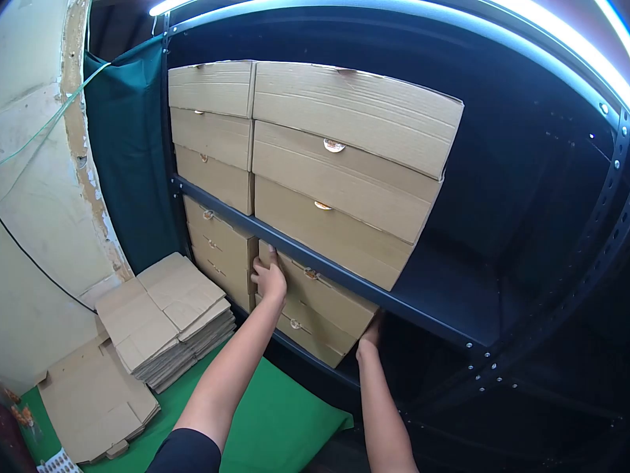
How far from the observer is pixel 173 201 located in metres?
0.653

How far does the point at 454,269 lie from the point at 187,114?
676 mm

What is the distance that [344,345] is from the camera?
1.767 ft

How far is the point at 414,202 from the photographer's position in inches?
11.55

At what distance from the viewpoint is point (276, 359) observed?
68.4 cm

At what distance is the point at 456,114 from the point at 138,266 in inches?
36.45

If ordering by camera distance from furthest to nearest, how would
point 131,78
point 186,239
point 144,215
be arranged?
point 186,239
point 144,215
point 131,78

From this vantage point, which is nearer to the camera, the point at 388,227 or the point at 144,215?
the point at 388,227

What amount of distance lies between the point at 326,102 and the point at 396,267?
0.260 metres

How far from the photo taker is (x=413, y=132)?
25.0cm

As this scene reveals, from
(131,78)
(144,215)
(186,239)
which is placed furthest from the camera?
(186,239)

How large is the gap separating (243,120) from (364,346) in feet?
1.632

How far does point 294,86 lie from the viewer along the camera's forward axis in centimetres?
29.7

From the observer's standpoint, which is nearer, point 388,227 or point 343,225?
point 388,227

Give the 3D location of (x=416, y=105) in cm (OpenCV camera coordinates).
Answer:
(11.9, -15.0, 23.3)

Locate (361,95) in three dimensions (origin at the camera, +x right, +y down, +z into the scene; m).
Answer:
(0.060, -0.174, 0.261)

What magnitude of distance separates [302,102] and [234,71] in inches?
5.73

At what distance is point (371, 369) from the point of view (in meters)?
0.428

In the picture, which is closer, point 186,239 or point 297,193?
point 297,193

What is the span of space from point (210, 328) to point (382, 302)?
1.847 ft

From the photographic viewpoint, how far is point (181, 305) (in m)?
0.628

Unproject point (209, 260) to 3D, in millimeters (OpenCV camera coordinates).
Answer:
(-334, 78, 718)

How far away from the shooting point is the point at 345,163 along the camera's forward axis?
12.67 inches
